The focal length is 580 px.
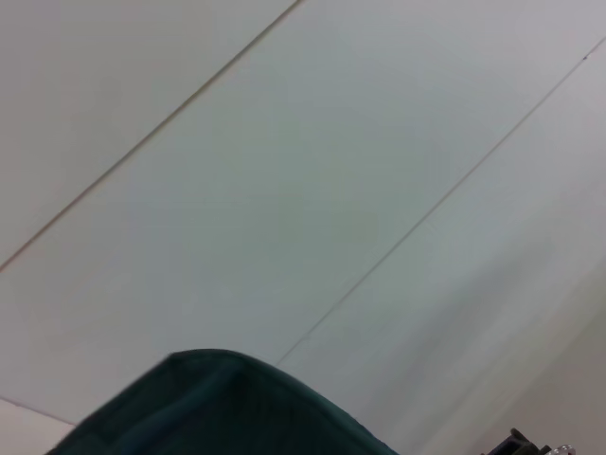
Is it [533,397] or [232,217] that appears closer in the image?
[232,217]

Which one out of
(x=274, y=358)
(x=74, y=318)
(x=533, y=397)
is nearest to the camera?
(x=74, y=318)

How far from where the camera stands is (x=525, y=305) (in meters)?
1.173

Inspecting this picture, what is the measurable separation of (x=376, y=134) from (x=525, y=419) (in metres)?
1.273

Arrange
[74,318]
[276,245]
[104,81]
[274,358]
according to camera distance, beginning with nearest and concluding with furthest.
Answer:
1. [104,81]
2. [74,318]
3. [276,245]
4. [274,358]

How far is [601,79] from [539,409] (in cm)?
104.3

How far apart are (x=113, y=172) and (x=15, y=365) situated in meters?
0.178

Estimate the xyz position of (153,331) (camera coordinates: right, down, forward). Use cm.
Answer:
(-13.2, 9.4, 53.7)

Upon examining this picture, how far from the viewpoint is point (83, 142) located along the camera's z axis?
0.400 metres

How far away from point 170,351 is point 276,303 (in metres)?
0.125

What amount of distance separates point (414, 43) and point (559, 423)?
134.7cm

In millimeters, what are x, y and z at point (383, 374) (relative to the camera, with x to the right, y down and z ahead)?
(138, 229, 914)

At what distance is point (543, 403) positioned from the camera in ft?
5.193

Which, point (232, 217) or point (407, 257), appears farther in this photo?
point (407, 257)

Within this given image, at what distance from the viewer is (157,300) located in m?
0.520

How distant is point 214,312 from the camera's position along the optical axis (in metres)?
0.576

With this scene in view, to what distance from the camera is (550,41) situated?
702 millimetres

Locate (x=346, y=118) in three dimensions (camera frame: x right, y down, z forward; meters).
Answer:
(0.047, -0.107, 0.549)

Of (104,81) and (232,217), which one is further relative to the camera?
(232,217)

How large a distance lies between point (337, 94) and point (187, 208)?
172 millimetres

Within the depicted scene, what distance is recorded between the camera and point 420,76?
585 mm

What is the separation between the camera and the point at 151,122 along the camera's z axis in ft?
1.392

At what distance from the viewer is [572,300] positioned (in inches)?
53.83
